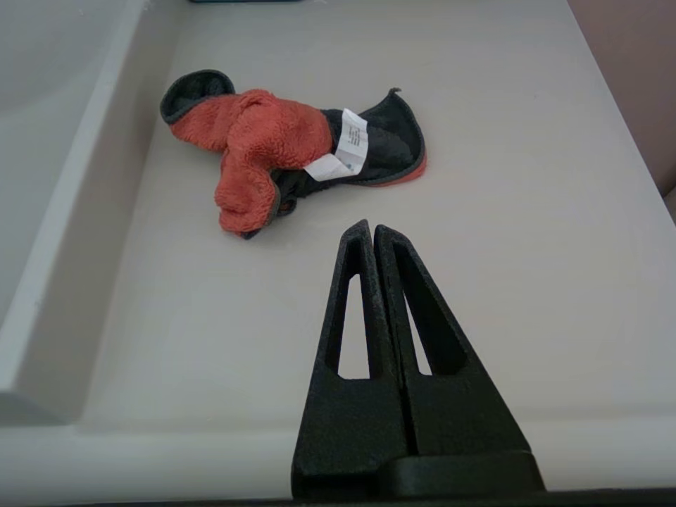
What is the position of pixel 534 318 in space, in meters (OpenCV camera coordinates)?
(0.120, 0.040, 0.274)

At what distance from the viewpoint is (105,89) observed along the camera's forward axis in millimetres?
300

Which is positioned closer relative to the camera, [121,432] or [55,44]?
[121,432]

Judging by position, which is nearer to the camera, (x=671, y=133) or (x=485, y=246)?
(x=485, y=246)

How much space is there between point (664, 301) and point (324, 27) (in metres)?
0.34

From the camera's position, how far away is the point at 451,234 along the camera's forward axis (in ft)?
1.00

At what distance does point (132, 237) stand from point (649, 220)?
1.163 ft

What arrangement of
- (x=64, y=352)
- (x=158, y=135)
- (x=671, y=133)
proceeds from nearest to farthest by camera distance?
(x=64, y=352) → (x=158, y=135) → (x=671, y=133)

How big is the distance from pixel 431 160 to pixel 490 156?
0.04 m

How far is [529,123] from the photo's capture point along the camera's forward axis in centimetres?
34.8

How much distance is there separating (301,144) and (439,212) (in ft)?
0.34

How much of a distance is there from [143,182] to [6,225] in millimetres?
134

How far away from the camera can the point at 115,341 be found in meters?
0.27

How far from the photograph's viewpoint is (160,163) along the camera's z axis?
340 millimetres

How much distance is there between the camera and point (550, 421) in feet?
0.80

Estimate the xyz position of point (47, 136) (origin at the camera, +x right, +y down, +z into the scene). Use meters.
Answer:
(-0.260, -0.105, 0.407)

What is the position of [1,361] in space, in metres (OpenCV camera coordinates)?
(-0.158, 0.051, 0.212)

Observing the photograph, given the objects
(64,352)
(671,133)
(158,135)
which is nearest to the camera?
(64,352)

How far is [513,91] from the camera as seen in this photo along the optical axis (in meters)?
0.36

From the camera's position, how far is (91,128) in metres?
0.28

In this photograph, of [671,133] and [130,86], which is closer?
[130,86]

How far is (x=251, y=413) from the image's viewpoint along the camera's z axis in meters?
0.25

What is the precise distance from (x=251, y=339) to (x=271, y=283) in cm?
3.9
